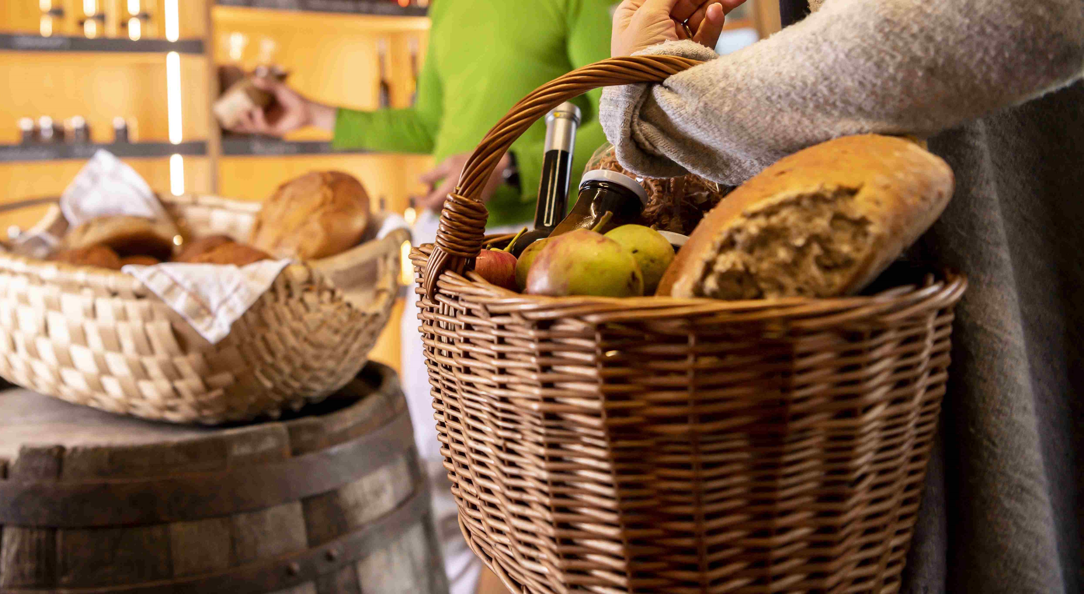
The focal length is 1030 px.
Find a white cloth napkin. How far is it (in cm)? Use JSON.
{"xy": [209, 291], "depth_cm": 112.3}
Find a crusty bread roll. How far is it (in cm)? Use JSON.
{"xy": [814, 221], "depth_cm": 57.9}
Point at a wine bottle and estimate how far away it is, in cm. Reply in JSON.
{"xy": [553, 175], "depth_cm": 86.3}
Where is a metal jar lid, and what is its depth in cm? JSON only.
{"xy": [616, 180], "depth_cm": 76.2}
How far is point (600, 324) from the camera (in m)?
0.564
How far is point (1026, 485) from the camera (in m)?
0.662
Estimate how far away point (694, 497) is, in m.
0.581
